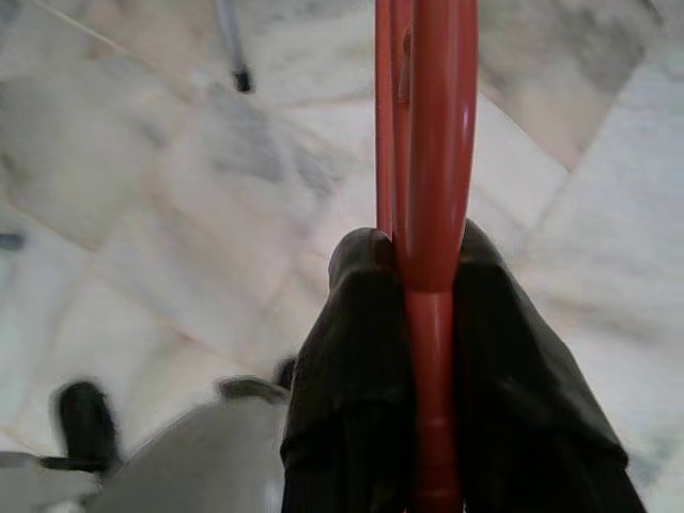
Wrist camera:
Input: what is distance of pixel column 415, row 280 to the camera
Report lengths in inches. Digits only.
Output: 2.6
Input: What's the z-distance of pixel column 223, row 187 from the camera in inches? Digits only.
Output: 26.1
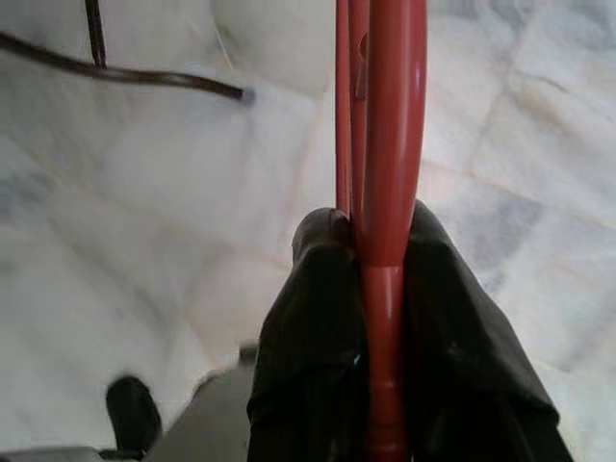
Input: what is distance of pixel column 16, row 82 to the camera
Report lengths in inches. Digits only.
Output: 29.0
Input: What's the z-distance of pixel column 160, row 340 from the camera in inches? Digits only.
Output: 24.7
